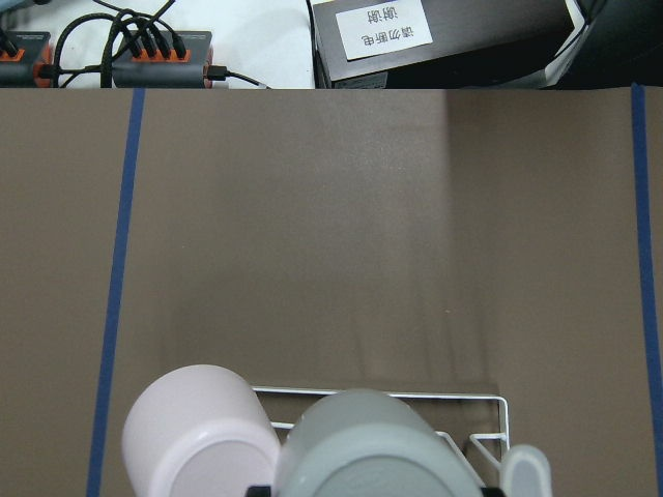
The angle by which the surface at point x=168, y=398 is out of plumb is 28 deg.
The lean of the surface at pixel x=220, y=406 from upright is 17 deg.
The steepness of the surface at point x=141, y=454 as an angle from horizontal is 54 deg.
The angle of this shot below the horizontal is 80 deg.
